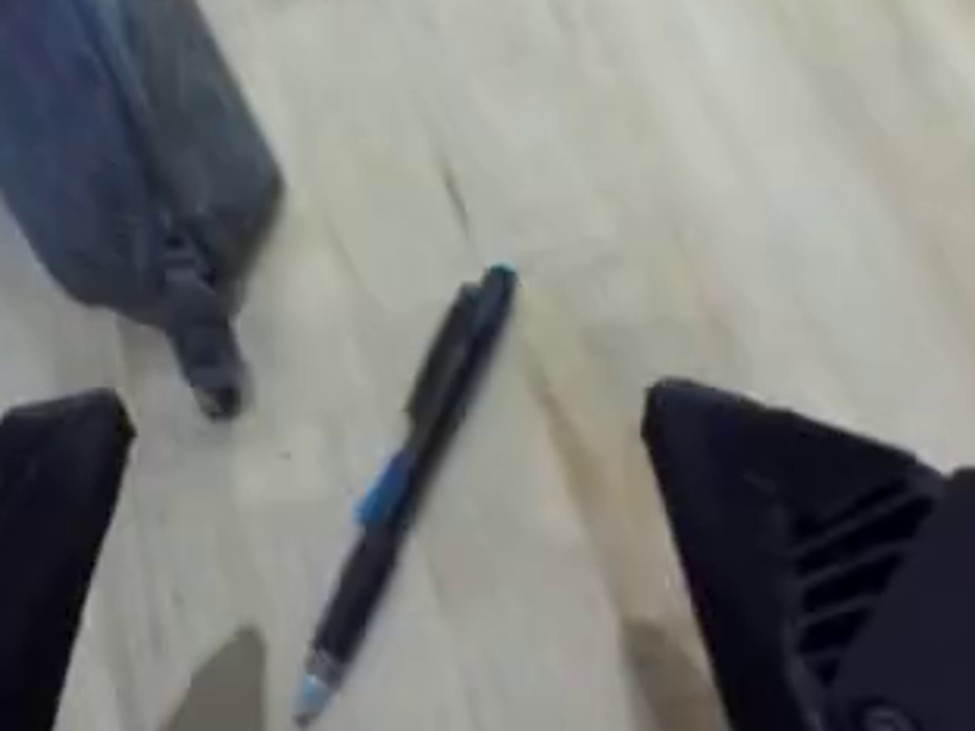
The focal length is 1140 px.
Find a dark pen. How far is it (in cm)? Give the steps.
Location: (417, 482)
Edge pixels: (298, 726), (498, 268)
Size in pixels = sqrt((498 - 298)**2 + (726 - 268)**2) = 500 px
True size ~ 14.6 cm
Depth = focal length * true size / size in pixels = 1140 * 14.6 / 500 = 33.3 cm
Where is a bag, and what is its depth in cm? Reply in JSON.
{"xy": [70, 70], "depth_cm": 31.1}
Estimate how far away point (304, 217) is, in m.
0.371
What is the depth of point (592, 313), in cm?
35.5
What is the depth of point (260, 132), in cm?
36.4
